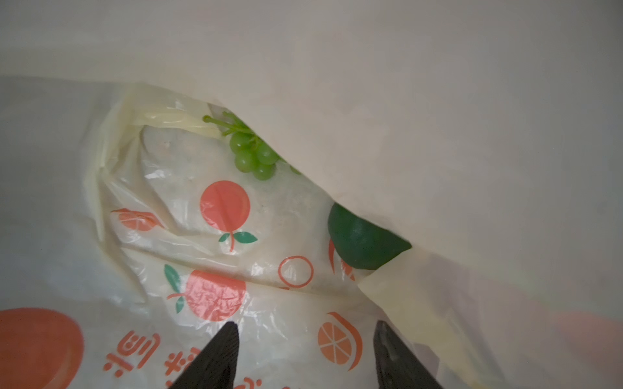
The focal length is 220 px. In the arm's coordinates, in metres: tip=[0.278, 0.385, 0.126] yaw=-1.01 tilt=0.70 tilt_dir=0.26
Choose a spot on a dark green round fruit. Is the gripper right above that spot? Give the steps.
Dark green round fruit: pixel (368, 245)
Spot straight below the gripper: (276, 287)
Offset right in the image: about 0.072 m
Offset up in the image: about 0.035 m
Image right, in the arm's axes = (cos(yaw), sin(yaw)) = (cos(-1.01), sin(-1.01)) = (0.532, -0.847)
Image up, in the arm's axes = (-sin(yaw), cos(yaw)) = (0.847, 0.532)
Move = offset right * image right + offset up * image up = 0.072 * (0.532, -0.847) + 0.035 * (0.847, 0.532) = (0.068, -0.042) m
New position = tip + move = (0.278, 0.385) + (0.068, -0.042) = (0.346, 0.343) m
Distance to move = sqrt(0.068^2 + (-0.042)^2) = 0.080 m
Lined up (within 0.02 m)? 0.080 >= 0.02, so no
